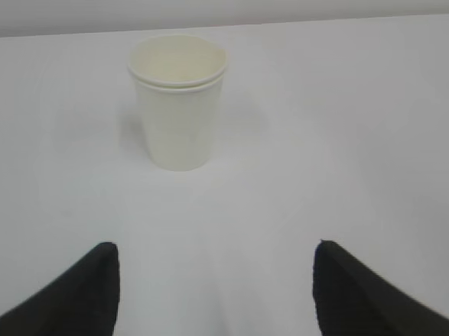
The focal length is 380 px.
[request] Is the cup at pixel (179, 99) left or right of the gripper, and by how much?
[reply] 24 millimetres left
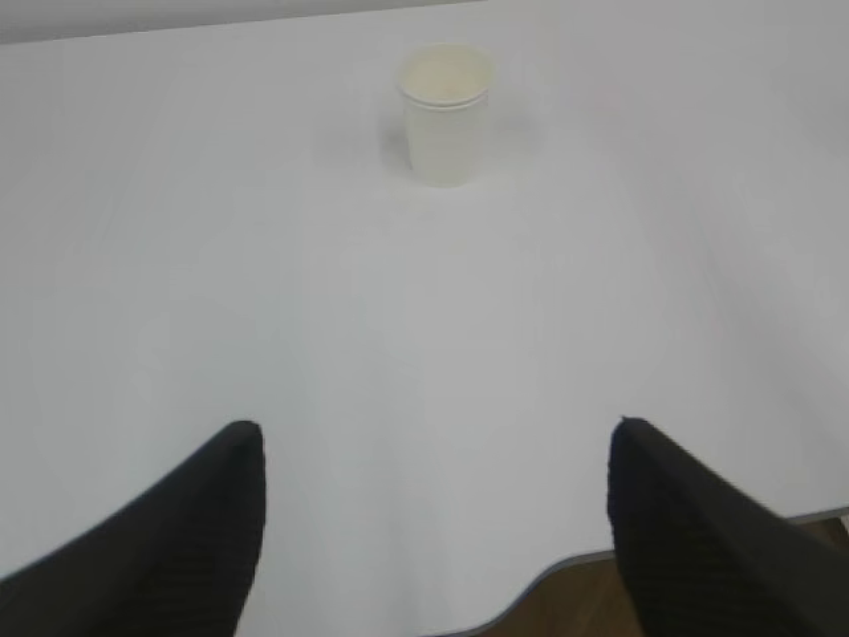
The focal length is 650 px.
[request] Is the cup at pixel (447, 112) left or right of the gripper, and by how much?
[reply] 11 millimetres right
